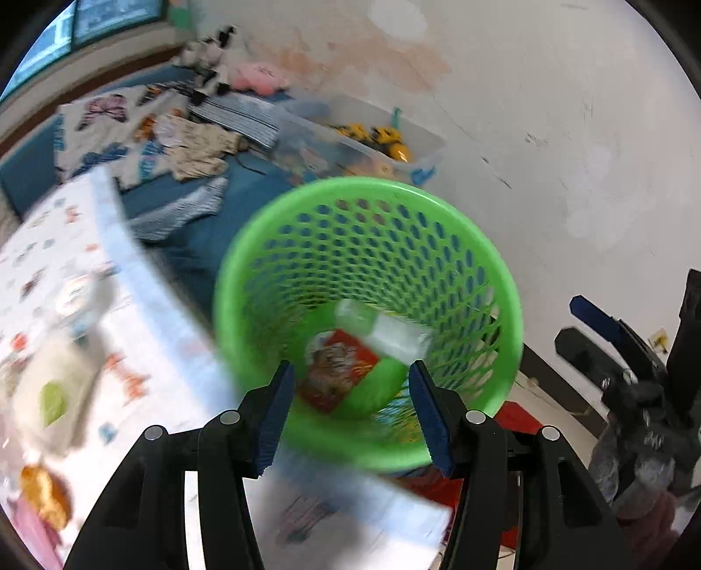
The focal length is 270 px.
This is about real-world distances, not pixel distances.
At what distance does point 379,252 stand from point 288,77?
0.942 m

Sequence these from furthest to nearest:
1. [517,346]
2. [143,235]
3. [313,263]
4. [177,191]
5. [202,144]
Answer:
[202,144]
[177,191]
[143,235]
[313,263]
[517,346]

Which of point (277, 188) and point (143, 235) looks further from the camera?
point (277, 188)

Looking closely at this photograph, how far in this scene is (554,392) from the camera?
97.4cm

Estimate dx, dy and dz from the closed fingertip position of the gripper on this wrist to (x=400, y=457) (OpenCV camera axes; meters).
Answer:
(0.034, 0.071, 0.025)

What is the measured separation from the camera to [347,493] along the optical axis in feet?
0.492

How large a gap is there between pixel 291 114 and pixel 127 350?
643mm

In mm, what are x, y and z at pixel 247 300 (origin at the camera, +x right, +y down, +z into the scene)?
(-85, 2, 213)

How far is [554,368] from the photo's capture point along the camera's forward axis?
2.978ft

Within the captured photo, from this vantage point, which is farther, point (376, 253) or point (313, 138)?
point (313, 138)

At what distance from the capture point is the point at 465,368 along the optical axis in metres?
0.258

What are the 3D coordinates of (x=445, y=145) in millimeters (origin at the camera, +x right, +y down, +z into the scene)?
(285, -454, 675)

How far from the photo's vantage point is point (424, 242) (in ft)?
1.010

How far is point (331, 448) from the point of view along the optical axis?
153mm

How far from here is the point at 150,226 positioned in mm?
573

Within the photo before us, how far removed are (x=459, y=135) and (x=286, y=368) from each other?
802 millimetres

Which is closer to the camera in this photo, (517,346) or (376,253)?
(517,346)

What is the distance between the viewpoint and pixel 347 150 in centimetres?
56.0

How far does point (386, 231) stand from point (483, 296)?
5.38 inches

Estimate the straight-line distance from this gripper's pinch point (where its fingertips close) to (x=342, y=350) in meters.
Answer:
0.208

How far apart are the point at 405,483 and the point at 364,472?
1.337 ft

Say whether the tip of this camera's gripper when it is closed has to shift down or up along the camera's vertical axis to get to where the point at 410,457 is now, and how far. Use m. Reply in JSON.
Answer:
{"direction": "down", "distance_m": 0.072}

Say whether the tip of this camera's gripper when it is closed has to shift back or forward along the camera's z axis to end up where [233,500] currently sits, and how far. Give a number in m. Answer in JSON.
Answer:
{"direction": "back", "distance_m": 0.086}

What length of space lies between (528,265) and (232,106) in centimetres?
118.8

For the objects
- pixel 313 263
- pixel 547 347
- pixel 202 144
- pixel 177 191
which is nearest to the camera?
pixel 313 263

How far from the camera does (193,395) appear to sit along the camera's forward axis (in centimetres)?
16.3

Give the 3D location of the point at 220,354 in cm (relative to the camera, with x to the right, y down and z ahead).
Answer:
(-9.6, 4.1, 18.1)
